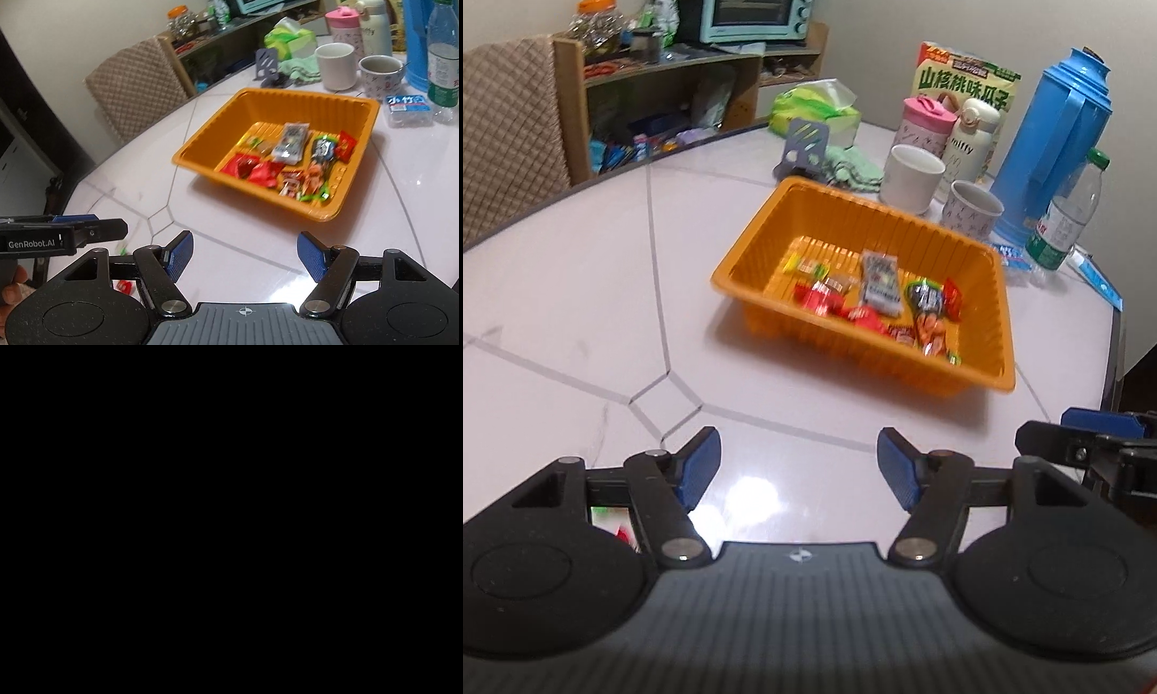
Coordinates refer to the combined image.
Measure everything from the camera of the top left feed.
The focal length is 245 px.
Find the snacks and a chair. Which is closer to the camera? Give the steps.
Snacks: pixel (279, 160), depth ≈ 37.7 cm
Chair: pixel (134, 81), depth ≈ 107.6 cm
Compare the depths: 37.7 < 107.6
Closer: snacks
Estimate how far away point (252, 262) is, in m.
0.300
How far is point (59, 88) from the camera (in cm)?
105.5
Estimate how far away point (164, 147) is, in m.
0.564
